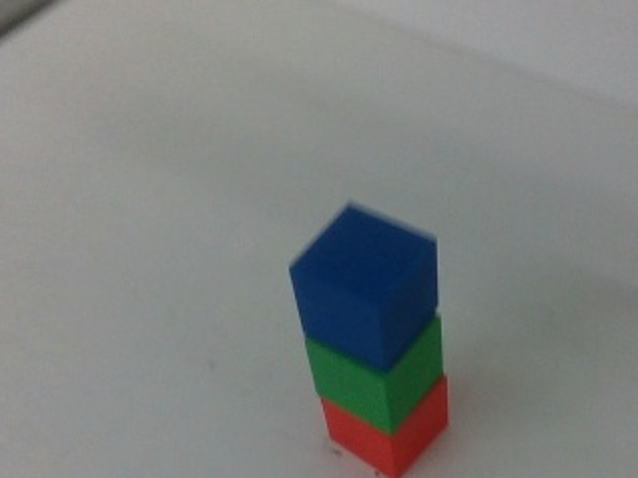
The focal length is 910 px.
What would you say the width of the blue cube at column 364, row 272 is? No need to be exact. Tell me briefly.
Approximately 3 in.
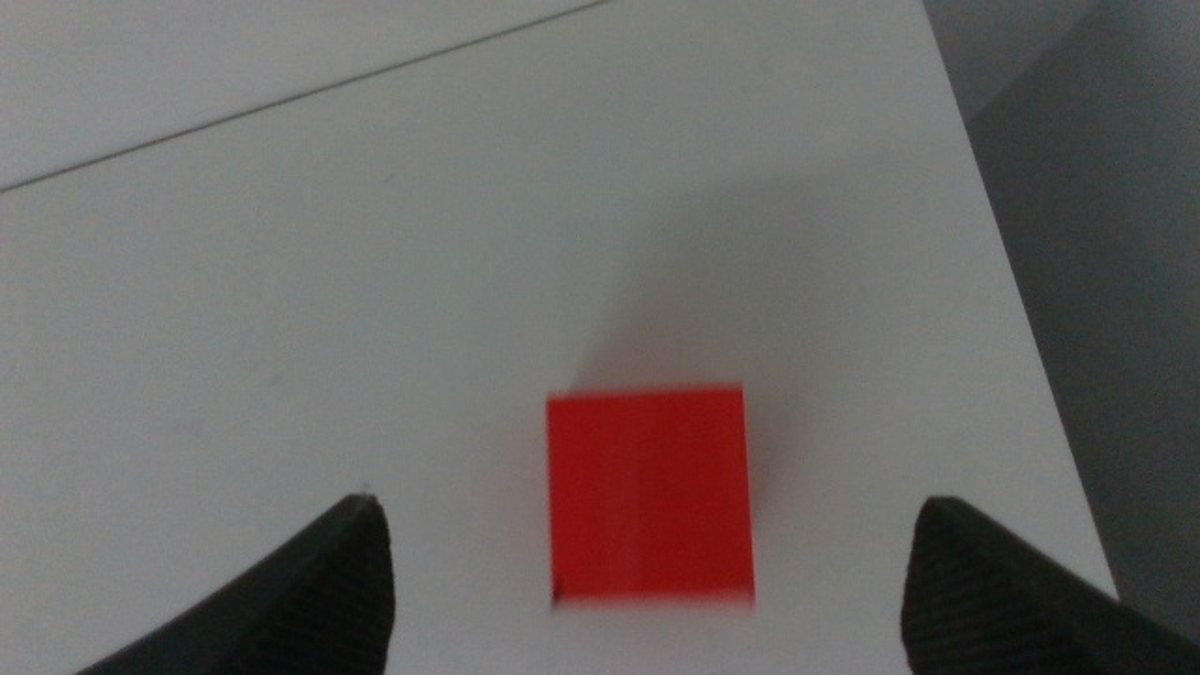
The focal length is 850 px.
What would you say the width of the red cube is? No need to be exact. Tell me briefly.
Approximately 2 in.
